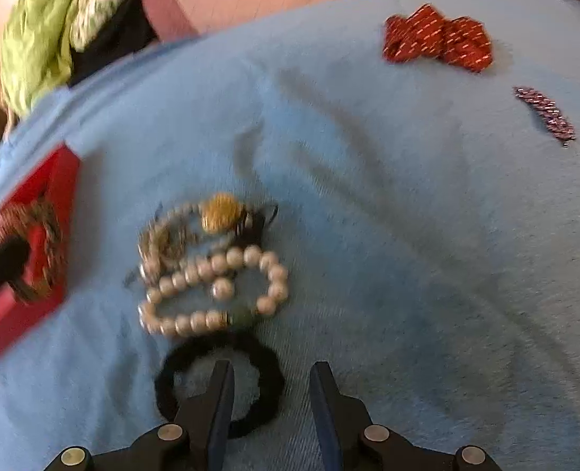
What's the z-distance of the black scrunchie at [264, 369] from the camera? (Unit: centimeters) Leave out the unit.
13.2
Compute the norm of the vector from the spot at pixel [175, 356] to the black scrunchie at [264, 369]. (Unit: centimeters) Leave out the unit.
5.0
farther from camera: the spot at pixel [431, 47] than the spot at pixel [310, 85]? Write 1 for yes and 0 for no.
0
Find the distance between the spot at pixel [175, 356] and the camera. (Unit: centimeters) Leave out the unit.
14.9
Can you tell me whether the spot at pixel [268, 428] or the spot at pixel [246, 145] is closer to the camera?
spot at pixel [268, 428]
